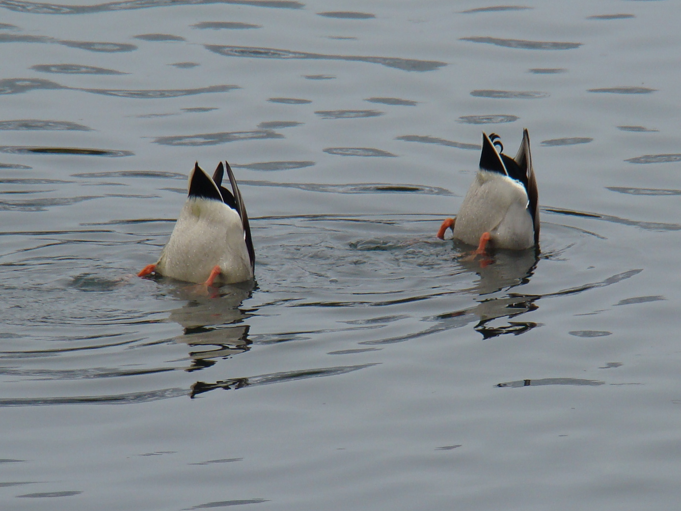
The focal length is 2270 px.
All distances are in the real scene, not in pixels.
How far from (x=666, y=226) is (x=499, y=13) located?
12.2m

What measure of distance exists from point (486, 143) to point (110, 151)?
17.2 feet

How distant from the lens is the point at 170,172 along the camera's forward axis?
2027cm

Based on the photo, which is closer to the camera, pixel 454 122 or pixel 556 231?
pixel 556 231

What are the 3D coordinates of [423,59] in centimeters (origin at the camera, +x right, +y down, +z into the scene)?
(96, -227, 2632)

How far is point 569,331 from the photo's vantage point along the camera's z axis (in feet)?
43.7

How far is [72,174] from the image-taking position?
19980mm

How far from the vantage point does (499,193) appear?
17.4 meters

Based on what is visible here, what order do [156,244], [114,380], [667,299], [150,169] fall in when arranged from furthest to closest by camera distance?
[150,169] > [156,244] > [667,299] > [114,380]

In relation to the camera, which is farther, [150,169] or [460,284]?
[150,169]

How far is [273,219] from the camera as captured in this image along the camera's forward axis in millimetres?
18512

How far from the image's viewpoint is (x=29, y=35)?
27.3 meters

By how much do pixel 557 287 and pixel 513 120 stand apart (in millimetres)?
7902

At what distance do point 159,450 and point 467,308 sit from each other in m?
4.36

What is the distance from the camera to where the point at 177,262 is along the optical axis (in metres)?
15.4

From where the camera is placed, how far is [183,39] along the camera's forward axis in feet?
89.4

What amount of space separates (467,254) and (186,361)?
5268mm

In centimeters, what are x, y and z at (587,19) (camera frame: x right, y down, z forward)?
(320, -304, 2934)

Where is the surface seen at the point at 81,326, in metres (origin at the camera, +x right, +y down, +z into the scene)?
(-1.50, 0.41, 13.14)

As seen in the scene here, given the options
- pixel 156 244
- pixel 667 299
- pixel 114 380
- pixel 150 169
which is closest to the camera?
pixel 114 380

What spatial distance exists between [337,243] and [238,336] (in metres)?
4.14

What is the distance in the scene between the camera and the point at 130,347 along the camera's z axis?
41.1 ft

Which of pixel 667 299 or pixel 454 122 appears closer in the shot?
pixel 667 299
